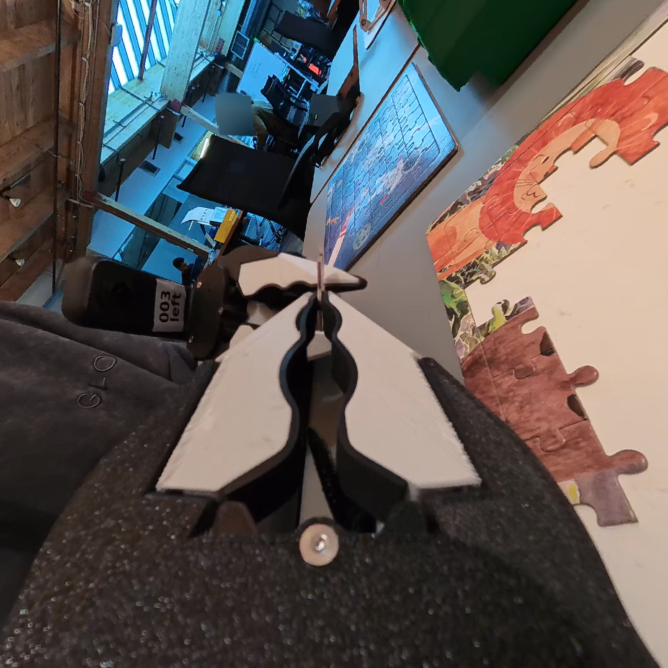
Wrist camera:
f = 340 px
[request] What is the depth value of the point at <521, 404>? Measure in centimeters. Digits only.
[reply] 15.8
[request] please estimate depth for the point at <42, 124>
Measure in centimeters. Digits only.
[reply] 443.6
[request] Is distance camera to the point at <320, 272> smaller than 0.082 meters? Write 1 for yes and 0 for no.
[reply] 0
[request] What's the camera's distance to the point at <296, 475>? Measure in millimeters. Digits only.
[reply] 77
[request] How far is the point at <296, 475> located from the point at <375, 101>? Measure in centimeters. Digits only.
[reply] 66.3
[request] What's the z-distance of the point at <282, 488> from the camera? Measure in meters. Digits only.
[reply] 0.073
